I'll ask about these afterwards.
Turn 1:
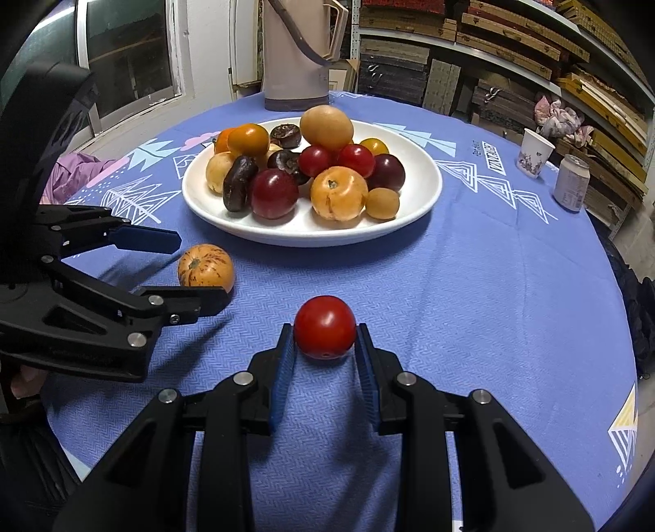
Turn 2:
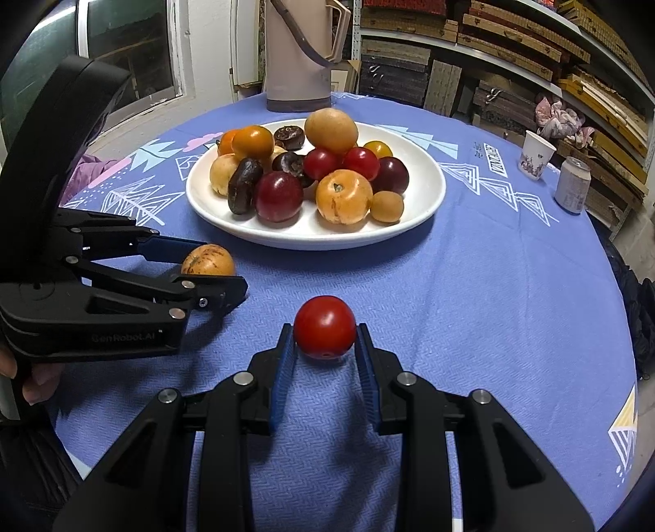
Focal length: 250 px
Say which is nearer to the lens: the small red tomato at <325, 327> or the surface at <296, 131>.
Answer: the small red tomato at <325, 327>
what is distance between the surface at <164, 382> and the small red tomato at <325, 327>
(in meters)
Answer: approximately 0.108 metres
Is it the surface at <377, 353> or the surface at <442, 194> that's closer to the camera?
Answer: the surface at <377, 353>
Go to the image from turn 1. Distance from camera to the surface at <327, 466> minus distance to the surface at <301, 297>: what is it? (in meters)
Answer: approximately -0.068 metres
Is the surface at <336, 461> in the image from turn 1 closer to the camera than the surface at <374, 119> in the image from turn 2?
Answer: yes
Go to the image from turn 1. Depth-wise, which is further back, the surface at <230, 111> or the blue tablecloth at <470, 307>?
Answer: the surface at <230, 111>
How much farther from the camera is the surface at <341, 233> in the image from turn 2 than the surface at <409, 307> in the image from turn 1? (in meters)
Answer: 0.036 metres
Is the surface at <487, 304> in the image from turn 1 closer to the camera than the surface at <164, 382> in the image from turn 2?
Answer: no
